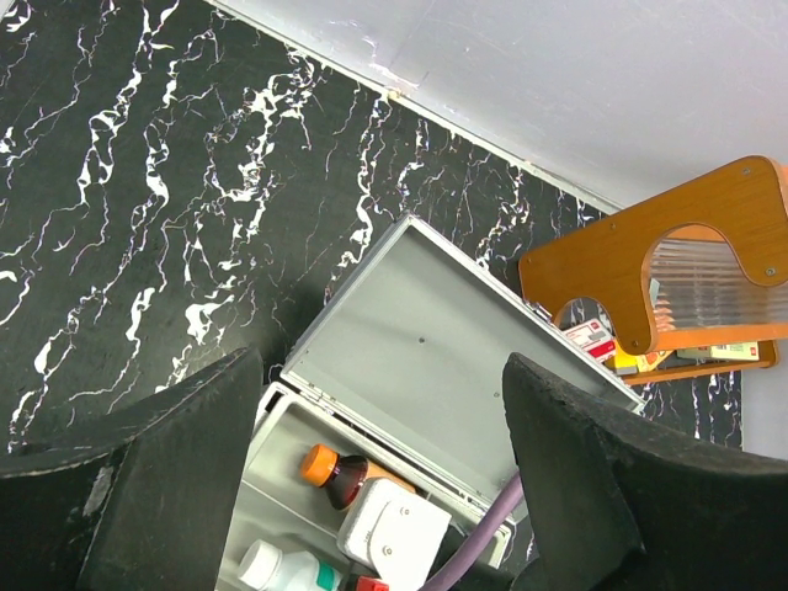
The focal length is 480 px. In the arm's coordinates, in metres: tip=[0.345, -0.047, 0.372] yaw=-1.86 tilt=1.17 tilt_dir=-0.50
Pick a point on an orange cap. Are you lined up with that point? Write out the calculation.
Orange cap: pixel (318, 464)
Spot straight below the gripper: (222, 401)
Offset right in the picture ≈ 0.059 m
Offset up in the picture ≈ -0.050 m
Picture right, in the arm's axes = (cos(yaw), sin(yaw)) = (cos(-1.86), sin(-1.86)) = (-0.285, -0.958)
Picture up, in the arm's axes = (-sin(yaw), cos(yaw)) = (0.958, -0.285)
Move = offset right * picture right + offset up * picture up = 0.059 * (-0.285, -0.958) + (-0.050) * (0.958, -0.285) = (-0.065, -0.042) m
Target = tip + move = (0.345, -0.047) + (-0.065, -0.042) = (0.280, -0.089) m
Length of the move = sqrt((-0.065)^2 + (-0.042)^2) = 0.077 m
Lined up (within 0.02 m)? 0.077 >= 0.02, so no
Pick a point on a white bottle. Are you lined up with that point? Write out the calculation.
White bottle: pixel (269, 569)
Spot straight below the gripper: (222, 401)
Offset right in the picture ≈ 0.025 m
Offset up in the picture ≈ -0.120 m
Picture right, in the arm's axes = (cos(yaw), sin(yaw)) = (cos(-1.86), sin(-1.86)) = (-0.285, -0.958)
Picture up, in the arm's axes = (-sin(yaw), cos(yaw)) = (0.958, -0.285)
Move = offset right * picture right + offset up * picture up = 0.025 * (-0.285, -0.958) + (-0.120) * (0.958, -0.285) = (-0.122, 0.010) m
Target = tip + move = (0.345, -0.047) + (-0.122, 0.010) = (0.223, -0.037) m
Length of the move = sqrt((-0.122)^2 + 0.010^2) = 0.122 m
Lined up (within 0.02 m)? 0.122 >= 0.02, so no
